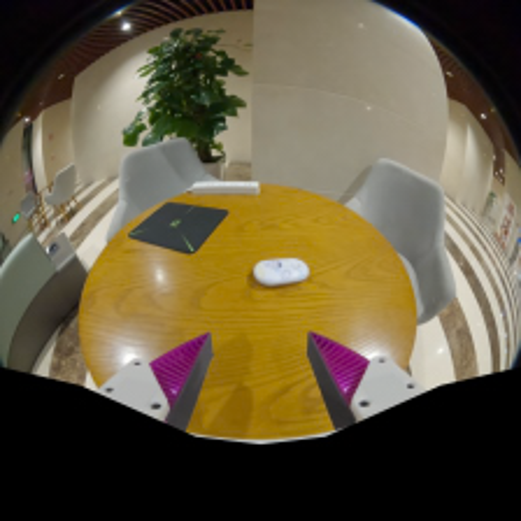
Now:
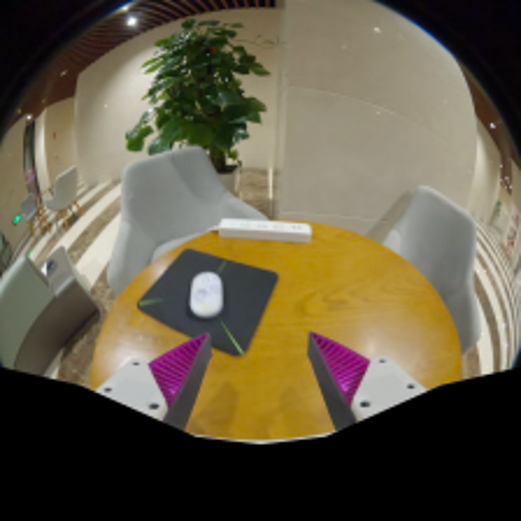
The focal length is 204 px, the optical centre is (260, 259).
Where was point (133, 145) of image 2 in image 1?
[129, 140]
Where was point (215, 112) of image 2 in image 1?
[200, 110]
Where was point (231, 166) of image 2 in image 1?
[216, 157]
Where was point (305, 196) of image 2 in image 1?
[272, 173]
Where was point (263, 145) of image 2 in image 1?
[251, 139]
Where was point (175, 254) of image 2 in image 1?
[159, 205]
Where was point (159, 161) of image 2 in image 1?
[151, 151]
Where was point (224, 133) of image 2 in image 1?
[207, 127]
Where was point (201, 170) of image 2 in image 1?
[186, 157]
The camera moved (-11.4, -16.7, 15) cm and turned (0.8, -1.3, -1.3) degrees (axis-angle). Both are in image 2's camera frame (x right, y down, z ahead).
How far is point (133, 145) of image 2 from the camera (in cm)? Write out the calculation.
Same point in image 1: (129, 140)
Lens distortion: too large to triangulate
Depth by eye ≈ 116.4 cm
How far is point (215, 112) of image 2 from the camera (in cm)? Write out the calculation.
Same point in image 1: (200, 110)
Lens distortion: too large to triangulate
Depth by eye ≈ 116.3 cm
